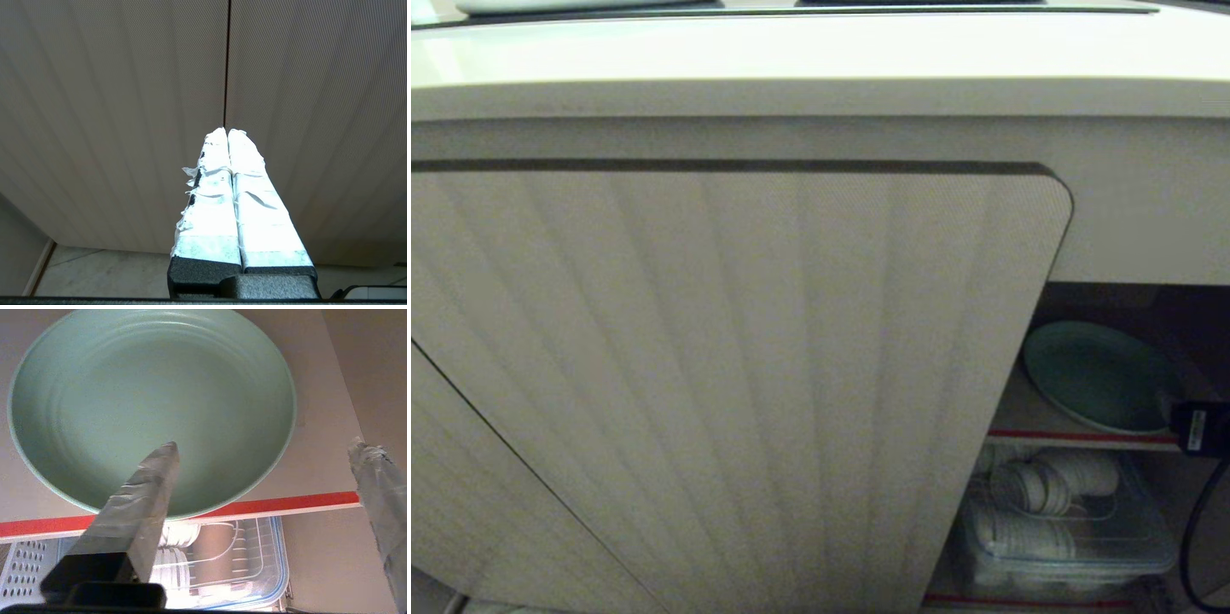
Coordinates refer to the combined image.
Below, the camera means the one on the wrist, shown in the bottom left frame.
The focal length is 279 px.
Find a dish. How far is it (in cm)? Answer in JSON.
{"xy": [153, 403], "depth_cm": 23.3}
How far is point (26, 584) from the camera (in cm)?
40.1
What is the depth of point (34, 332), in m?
0.243
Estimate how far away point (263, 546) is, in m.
0.394
